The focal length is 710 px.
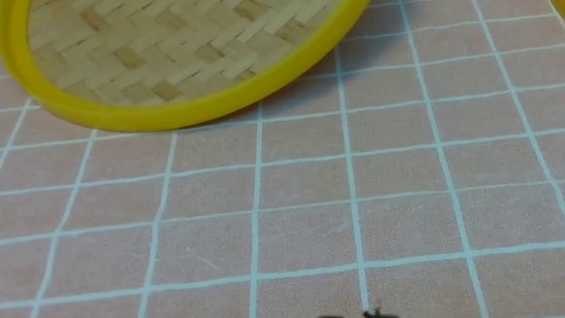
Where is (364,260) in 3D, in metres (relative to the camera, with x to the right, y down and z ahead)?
(0.036, 0.044, 0.304)

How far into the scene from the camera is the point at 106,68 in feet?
1.329

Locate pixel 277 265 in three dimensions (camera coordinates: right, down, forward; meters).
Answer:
(-0.002, 0.047, 0.307)

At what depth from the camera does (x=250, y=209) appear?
0.337 m

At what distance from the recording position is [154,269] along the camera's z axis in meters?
0.312

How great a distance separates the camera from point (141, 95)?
1.290 ft

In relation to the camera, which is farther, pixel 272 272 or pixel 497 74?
pixel 497 74

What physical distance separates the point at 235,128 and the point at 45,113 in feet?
0.364

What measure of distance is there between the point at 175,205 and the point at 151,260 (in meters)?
0.036

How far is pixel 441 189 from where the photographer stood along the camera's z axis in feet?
1.099

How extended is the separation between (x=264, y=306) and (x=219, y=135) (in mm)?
122

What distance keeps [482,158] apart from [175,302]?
6.52 inches

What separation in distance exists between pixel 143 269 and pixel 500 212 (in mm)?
163

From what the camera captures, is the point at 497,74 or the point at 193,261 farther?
the point at 497,74

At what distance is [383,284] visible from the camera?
0.293 metres

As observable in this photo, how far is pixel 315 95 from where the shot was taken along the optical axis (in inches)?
15.93

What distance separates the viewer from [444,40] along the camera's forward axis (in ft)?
1.443

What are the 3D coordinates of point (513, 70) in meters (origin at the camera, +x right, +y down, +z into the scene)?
(0.135, -0.052, 0.408)

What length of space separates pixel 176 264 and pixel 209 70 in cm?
12.1

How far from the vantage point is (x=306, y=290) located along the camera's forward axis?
0.966 ft

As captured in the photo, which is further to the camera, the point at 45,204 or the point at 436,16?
the point at 436,16
